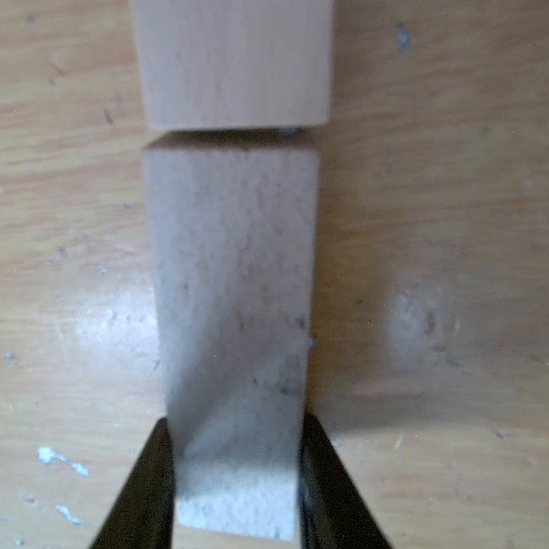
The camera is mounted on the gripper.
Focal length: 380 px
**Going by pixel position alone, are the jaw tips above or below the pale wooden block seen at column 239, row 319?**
Below.

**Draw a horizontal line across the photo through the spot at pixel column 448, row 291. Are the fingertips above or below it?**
Below.

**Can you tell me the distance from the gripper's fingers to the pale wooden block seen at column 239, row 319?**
~0.043 m.

